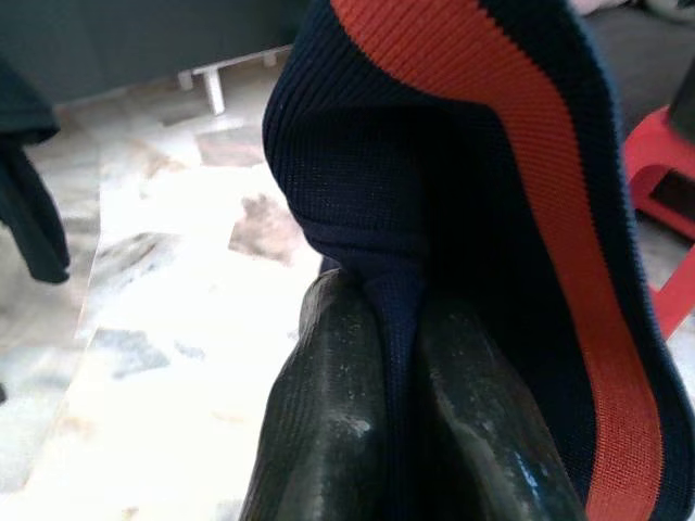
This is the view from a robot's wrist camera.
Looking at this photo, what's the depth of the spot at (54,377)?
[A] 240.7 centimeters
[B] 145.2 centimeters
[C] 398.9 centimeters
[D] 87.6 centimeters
[D]
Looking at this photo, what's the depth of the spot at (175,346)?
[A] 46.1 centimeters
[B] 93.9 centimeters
[B]
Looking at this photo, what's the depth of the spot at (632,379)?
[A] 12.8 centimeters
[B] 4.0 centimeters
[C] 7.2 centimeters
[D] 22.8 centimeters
[C]
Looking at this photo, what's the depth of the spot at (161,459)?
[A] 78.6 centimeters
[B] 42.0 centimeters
[A]
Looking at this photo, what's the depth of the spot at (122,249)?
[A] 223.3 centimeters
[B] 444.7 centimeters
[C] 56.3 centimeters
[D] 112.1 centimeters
[D]
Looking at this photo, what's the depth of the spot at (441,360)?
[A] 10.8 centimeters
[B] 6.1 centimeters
[B]
